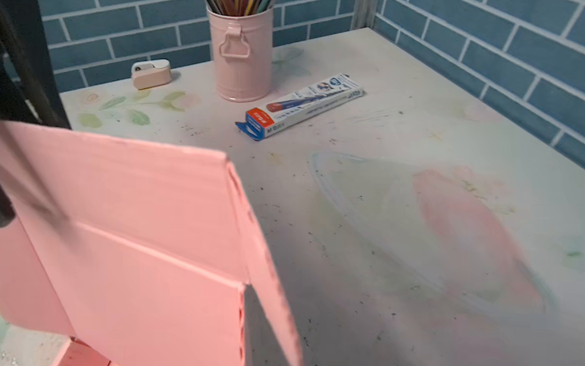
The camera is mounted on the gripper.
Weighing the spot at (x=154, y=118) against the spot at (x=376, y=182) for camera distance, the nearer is the spot at (x=376, y=182).
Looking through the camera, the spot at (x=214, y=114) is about 19.7 in away.
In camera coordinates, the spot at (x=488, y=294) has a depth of 12.9 in.
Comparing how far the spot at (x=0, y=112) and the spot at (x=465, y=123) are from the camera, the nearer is the spot at (x=0, y=112).
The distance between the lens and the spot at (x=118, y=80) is 22.0 in.
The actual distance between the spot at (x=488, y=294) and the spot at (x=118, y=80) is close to 23.4 in.
